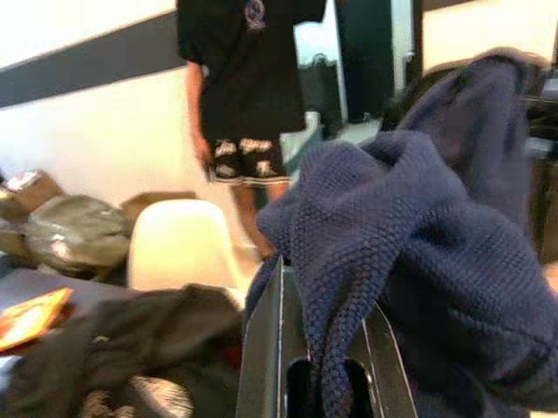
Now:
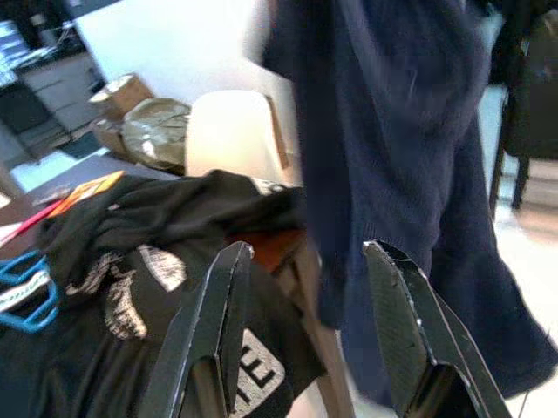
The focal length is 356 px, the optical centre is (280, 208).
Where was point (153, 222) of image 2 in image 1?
[143, 350]
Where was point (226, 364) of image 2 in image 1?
on the gripper
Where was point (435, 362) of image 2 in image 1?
on the gripper
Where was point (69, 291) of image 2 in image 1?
out of view
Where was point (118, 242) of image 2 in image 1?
[110, 377]
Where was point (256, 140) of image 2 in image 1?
[211, 247]
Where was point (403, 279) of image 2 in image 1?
on the gripper
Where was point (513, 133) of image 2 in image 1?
hidden
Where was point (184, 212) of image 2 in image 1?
[168, 334]
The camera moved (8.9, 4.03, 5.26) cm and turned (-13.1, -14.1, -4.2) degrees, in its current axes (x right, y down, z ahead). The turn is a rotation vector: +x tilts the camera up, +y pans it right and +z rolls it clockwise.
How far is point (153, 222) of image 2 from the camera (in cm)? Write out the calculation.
In image 1: (143, 350)
Lens distortion: small
Corrected for the turn = (143, 350) rotated by (13.1, 14.1, 4.2) degrees = (236, 250)
Disparity in x = 236 - 153 = 83 px
Pixels from centre = 236 - 280 = -44 px
Depth = (focal length * move right - pixels from centre * move ahead) / disparity = (356 * 8.9 - (-44) * 5.26) / 83 = (3168.4 - (-231.44)) / 83 = 3399.84 / 83 = 41.0 cm
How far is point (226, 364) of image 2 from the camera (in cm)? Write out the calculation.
In image 1: it moves with the camera, so can't triangulate
Depth: about 7.0 cm
